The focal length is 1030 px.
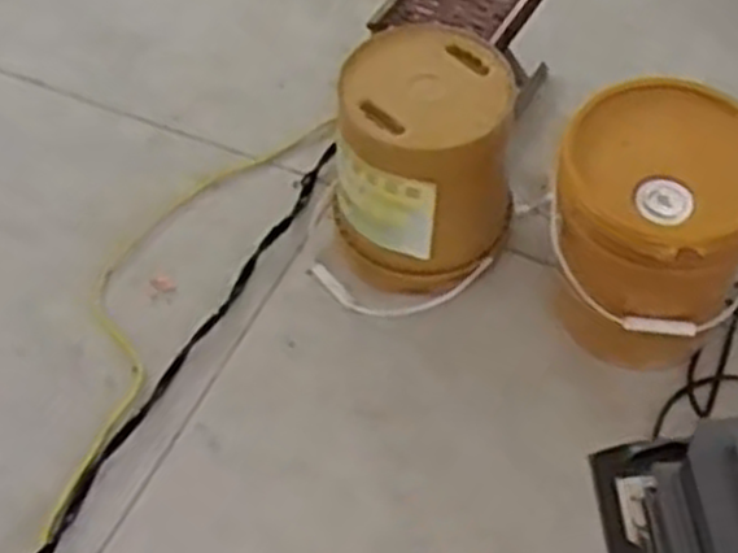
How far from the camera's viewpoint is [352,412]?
163.7cm

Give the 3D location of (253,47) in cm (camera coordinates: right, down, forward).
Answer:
(-23.4, -46.6, 207.9)

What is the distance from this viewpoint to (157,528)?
1553mm

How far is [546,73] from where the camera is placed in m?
2.03

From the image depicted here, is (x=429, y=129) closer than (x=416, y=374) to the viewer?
Yes

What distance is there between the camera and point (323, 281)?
1.77 meters

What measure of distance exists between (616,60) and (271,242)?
83.6 cm

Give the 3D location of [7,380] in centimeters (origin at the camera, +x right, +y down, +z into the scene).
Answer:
(-54.6, 15.5, 160.5)

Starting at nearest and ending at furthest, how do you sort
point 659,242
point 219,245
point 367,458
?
point 659,242
point 367,458
point 219,245

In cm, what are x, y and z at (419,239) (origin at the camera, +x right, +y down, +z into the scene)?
(7.9, -5.9, 160.2)

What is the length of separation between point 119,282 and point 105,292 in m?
0.04

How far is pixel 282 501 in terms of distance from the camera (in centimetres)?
157.3

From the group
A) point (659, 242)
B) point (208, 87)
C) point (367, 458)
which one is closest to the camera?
point (659, 242)

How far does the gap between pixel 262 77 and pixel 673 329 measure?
1015mm

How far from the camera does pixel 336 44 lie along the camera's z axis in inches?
84.11

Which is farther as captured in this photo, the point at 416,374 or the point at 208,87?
the point at 208,87

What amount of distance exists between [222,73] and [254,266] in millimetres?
497

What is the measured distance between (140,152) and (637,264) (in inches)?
36.22

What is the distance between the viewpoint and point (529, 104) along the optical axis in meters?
1.99

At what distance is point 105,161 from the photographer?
6.198ft

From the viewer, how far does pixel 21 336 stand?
5.337ft

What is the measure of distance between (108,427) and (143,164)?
510 millimetres
